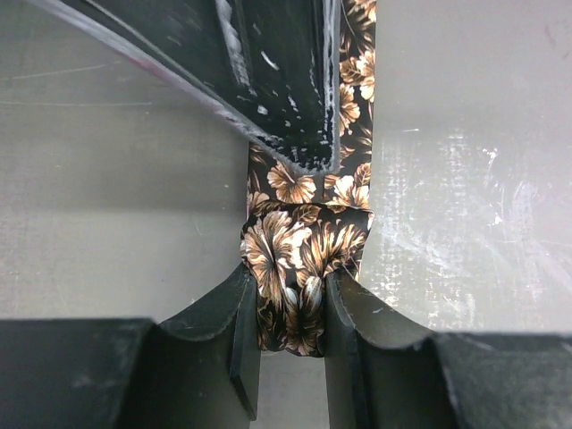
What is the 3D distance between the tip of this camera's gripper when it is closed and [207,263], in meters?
0.040

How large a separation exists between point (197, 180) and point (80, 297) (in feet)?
0.253

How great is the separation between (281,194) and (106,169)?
0.094 meters

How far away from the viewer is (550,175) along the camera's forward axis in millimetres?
150

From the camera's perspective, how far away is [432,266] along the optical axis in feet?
0.494

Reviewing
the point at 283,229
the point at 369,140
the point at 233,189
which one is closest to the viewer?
the point at 283,229

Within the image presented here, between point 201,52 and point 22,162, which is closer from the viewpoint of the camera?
point 201,52

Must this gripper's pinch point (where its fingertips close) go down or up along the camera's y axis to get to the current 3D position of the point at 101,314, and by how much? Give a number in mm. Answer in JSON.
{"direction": "down", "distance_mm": 27}

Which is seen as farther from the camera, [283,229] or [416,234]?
[416,234]

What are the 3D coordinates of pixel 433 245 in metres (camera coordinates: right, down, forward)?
(0.062, 0.013, 0.151)

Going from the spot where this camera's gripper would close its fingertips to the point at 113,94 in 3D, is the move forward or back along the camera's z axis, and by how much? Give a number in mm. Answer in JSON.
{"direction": "forward", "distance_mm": 19}

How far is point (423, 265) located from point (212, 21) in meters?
0.125

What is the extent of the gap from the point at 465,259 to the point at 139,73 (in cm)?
17.4

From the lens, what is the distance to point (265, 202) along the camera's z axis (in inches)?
4.98

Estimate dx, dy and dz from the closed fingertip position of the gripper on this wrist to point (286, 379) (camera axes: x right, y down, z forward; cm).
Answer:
(-0.3, 5.3, 0.2)

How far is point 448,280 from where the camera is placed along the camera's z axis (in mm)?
150

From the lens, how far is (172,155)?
0.164 meters

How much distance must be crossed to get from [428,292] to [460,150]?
0.064 metres

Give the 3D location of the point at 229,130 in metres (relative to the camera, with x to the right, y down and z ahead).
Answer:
(-0.029, -0.039, 0.163)

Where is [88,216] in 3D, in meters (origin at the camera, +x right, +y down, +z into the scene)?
(-0.096, 0.001, 0.164)

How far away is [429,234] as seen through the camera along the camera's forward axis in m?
0.152

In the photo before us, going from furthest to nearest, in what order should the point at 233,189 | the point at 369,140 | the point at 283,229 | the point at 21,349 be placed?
1. the point at 233,189
2. the point at 369,140
3. the point at 283,229
4. the point at 21,349

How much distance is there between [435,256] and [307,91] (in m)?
0.099

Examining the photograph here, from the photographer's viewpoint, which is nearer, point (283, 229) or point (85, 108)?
point (283, 229)

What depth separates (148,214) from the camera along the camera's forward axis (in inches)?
6.39

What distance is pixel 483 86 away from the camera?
155 mm

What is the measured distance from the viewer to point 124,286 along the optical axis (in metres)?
0.161
